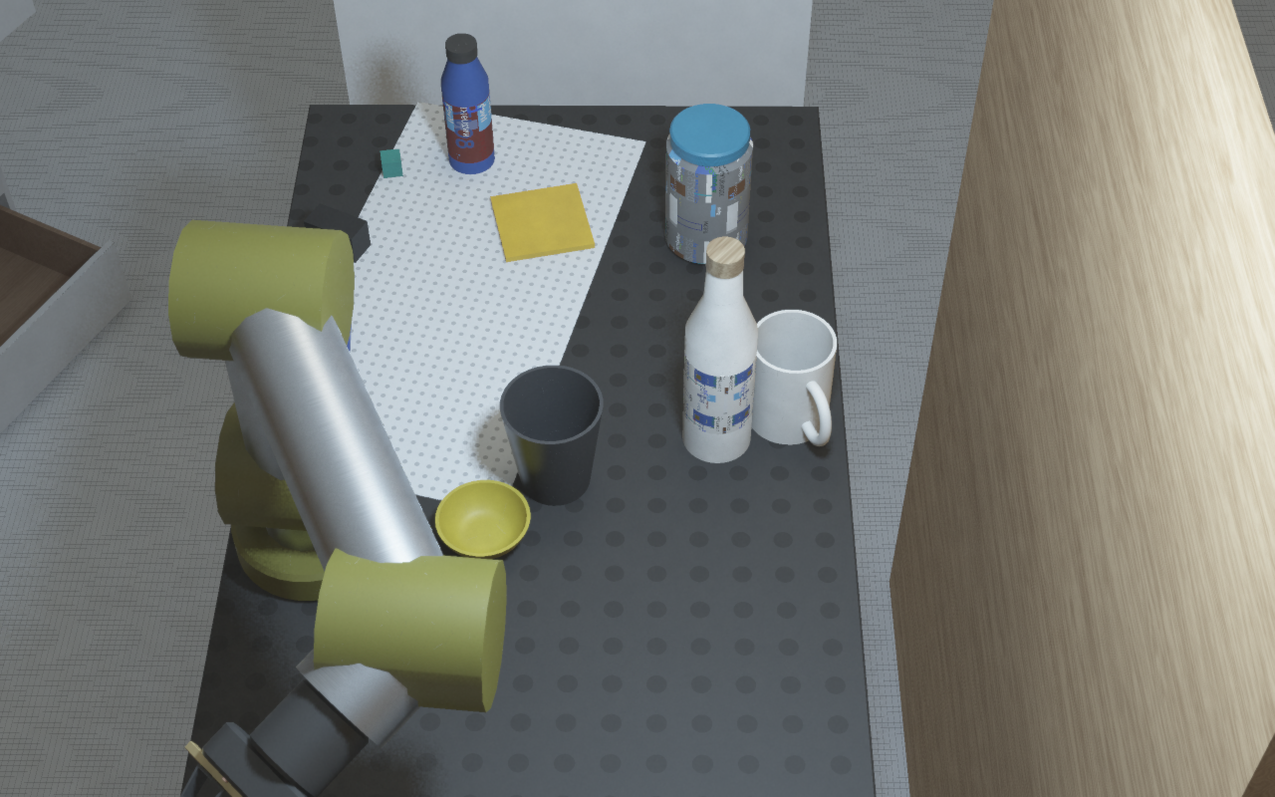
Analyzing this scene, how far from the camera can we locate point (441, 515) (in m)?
1.528

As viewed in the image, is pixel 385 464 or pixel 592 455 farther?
pixel 592 455

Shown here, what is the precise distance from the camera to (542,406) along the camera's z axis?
156.1cm

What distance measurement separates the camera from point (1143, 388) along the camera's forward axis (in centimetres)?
125.1

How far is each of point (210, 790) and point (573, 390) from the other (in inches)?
17.09

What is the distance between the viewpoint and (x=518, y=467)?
5.064 ft

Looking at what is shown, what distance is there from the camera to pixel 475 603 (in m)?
1.170

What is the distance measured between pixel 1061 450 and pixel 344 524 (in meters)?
0.613

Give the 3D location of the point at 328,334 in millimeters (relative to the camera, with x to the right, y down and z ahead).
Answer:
(-216, -45, 1283)

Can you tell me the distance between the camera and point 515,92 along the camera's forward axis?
7.217 feet

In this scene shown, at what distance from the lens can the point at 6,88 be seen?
10.689 ft

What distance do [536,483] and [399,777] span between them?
27.6cm

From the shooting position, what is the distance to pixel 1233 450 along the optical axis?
3.466 feet

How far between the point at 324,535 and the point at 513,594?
314 mm

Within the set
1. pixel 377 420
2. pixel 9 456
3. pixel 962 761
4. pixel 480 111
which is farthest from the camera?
pixel 9 456

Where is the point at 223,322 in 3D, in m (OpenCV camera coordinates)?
(-0.289, -0.053, 1.284)

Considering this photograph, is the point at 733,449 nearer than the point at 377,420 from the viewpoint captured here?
No
